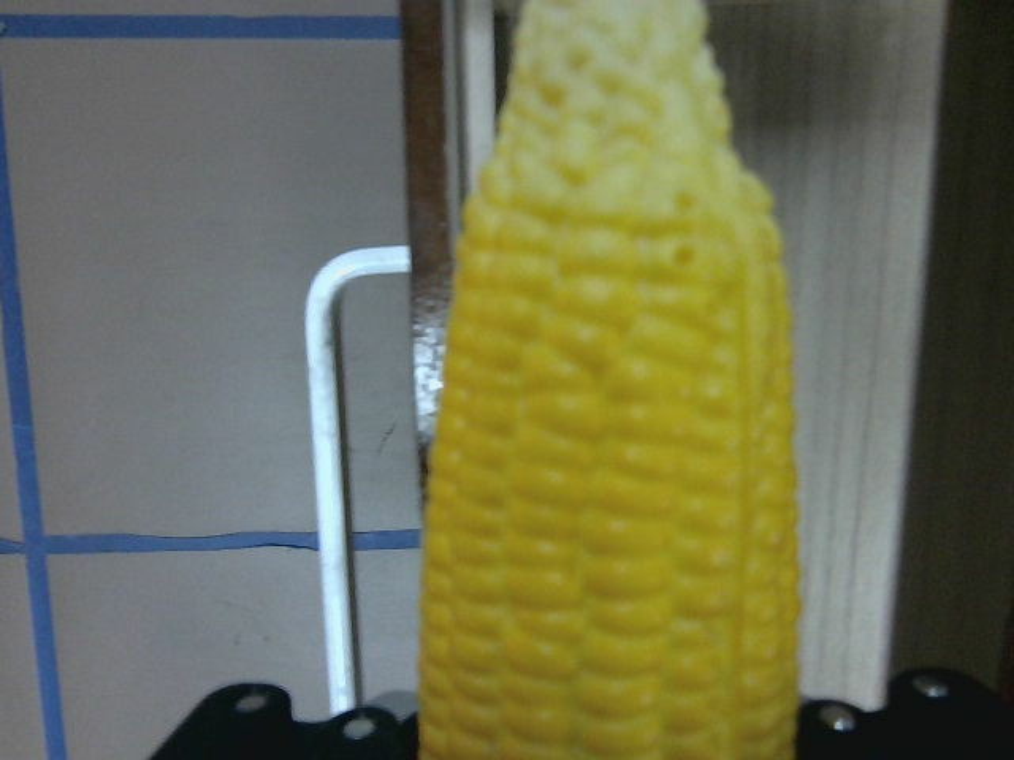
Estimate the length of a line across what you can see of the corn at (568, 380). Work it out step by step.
Real size ≈ 4.6 cm
Endpoints: (446, 380), (789, 380)
Size in pixels = 789 - 446 = 343 px
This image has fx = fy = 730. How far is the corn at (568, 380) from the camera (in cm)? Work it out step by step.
Distance = focal length * real size / size in pixels = 730 * 4.6 / 343 = 9.8 cm
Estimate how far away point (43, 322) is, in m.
0.348
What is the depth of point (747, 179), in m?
0.094
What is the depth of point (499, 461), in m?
0.095
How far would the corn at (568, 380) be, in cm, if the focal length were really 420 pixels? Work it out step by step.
Distance = focal length * real size / size in pixels = 420 * 4.6 / 343 = 5.6 cm
